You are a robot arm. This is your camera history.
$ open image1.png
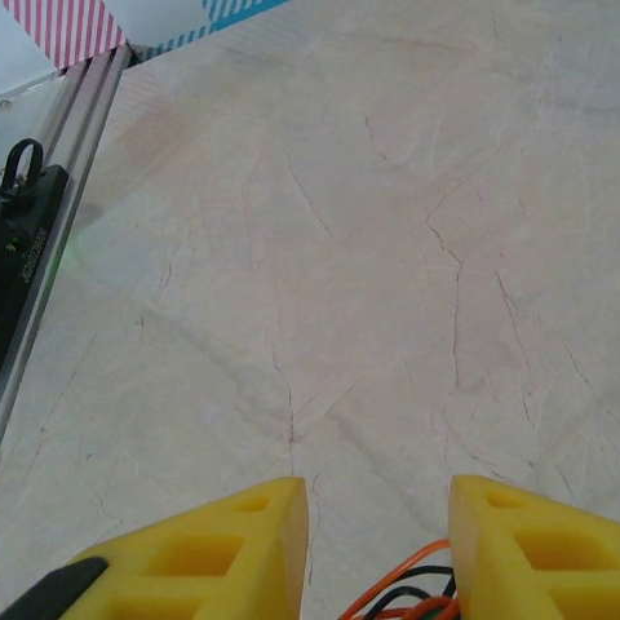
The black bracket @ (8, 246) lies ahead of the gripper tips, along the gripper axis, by 23 centimeters.
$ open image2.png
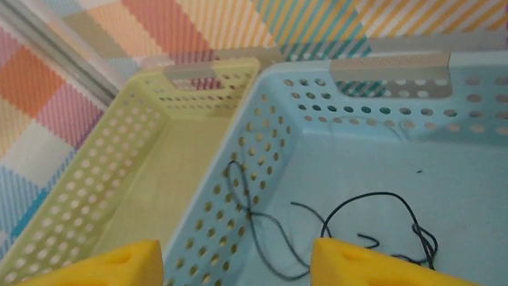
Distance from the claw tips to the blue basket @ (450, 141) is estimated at 24 centimeters.
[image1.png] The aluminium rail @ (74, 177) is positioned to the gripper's left.
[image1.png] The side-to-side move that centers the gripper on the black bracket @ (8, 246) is 23 centimeters left.
